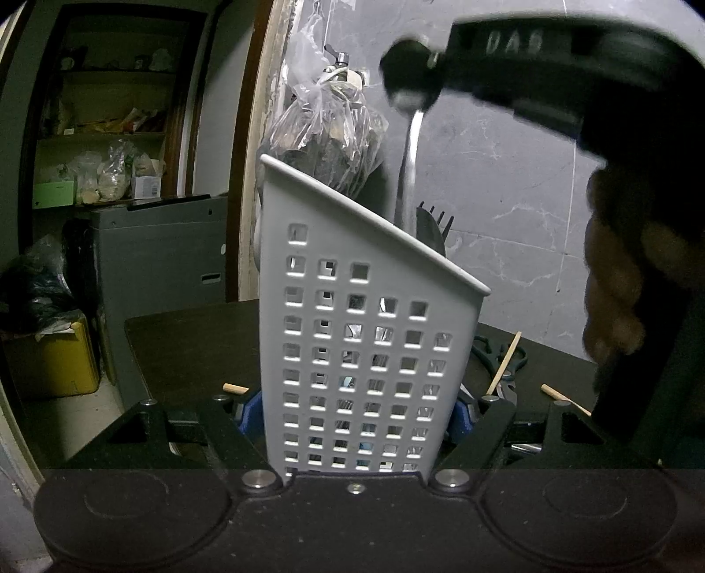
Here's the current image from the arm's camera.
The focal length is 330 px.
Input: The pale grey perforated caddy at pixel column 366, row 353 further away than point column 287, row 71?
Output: no
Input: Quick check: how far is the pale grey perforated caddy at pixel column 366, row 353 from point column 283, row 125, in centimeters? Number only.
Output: 48.7
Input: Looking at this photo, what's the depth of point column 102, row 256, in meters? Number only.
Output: 0.752
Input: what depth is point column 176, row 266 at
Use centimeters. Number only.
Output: 95.5
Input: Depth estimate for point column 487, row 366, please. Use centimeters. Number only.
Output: 35.6
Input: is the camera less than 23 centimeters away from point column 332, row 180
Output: no
